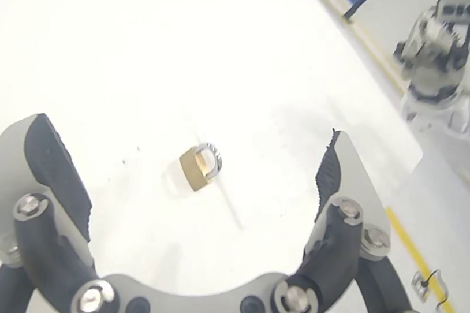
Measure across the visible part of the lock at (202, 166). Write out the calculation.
True span ≈ 4.5 cm
Edges: (191, 147), (211, 183)
Span in the image = √((211 − 191)² + (183 − 147)²) = 41 px
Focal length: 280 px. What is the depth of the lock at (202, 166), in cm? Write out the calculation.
Depth = focal length × true span ÷ span in the image = 280 × 4.5 ÷ 41 = 30.7 cm
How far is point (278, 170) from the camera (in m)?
0.406
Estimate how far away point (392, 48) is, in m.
2.795
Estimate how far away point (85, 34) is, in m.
0.351
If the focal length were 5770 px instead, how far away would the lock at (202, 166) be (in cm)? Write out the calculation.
Depth = focal length × true span ÷ span in the image = 5770 × 4.5 ÷ 41 = 633.3 cm
